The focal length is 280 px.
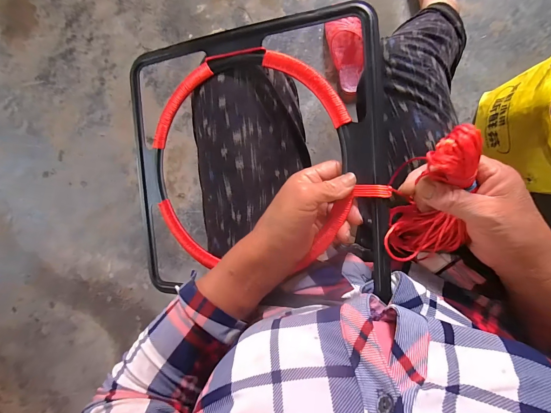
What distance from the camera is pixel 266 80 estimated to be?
344 millimetres

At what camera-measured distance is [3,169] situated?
0.98m

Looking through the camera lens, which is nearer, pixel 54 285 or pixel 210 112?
pixel 210 112

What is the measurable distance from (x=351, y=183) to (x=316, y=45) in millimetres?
613

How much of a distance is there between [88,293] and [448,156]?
1.05 m

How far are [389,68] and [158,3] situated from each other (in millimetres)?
815

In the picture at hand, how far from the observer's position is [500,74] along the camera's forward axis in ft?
2.09

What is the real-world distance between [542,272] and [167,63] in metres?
0.95

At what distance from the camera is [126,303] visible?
0.89 meters

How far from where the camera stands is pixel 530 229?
21.0cm

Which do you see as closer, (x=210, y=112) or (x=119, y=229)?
(x=210, y=112)

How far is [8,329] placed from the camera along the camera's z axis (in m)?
1.01

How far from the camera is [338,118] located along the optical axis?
0.29m

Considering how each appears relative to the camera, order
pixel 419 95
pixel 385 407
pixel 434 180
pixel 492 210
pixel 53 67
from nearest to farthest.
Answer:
pixel 385 407
pixel 492 210
pixel 434 180
pixel 419 95
pixel 53 67

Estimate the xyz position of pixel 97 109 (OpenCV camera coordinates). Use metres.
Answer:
(-0.543, -0.301, 0.868)

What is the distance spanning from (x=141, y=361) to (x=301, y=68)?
1.141 ft

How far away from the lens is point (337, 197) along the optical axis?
271mm

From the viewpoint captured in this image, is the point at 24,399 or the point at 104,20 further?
the point at 24,399

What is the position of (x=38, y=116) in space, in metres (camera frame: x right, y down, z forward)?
(-0.770, -0.297, 0.936)

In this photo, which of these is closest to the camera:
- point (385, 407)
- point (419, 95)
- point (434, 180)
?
point (385, 407)

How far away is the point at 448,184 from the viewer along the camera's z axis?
23.8 centimetres

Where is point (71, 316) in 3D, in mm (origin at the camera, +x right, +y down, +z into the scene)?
(-632, 343, 908)

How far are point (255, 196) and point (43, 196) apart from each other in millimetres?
947
